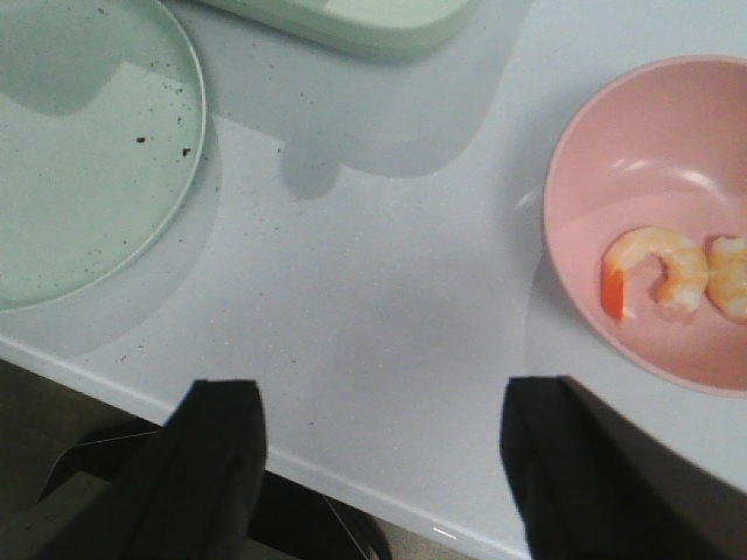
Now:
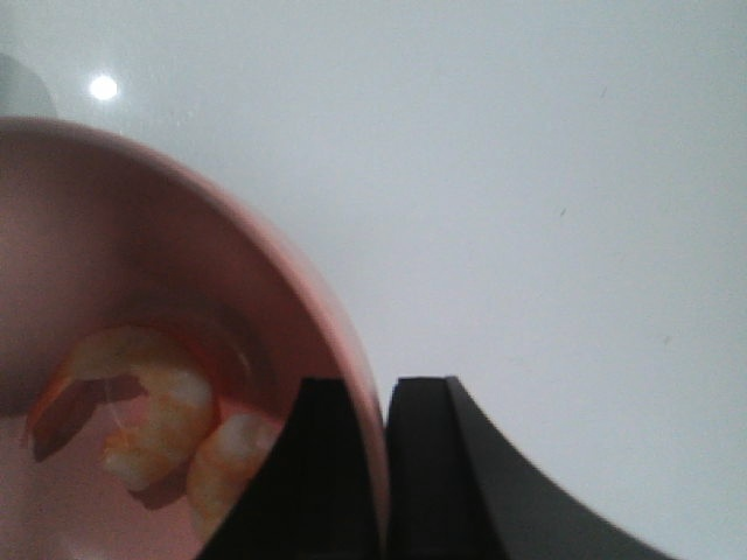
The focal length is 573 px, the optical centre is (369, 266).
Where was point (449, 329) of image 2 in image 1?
out of view
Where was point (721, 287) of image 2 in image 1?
out of view
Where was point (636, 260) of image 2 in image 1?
out of view
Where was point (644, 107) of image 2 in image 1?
out of view
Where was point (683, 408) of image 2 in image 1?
out of view
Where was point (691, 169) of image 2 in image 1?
out of view
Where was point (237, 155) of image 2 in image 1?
out of view
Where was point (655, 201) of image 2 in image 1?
out of view
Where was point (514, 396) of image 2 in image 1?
out of view
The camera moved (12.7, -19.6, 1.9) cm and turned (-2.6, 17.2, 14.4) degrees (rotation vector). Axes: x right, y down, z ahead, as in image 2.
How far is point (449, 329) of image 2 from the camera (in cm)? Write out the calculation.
In image 1: out of view, so can't triangulate
Depth by eye ≈ 33.8 cm
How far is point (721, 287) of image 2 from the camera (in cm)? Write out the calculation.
In image 1: out of view, so can't triangulate
Depth by eye ≈ 37.9 cm
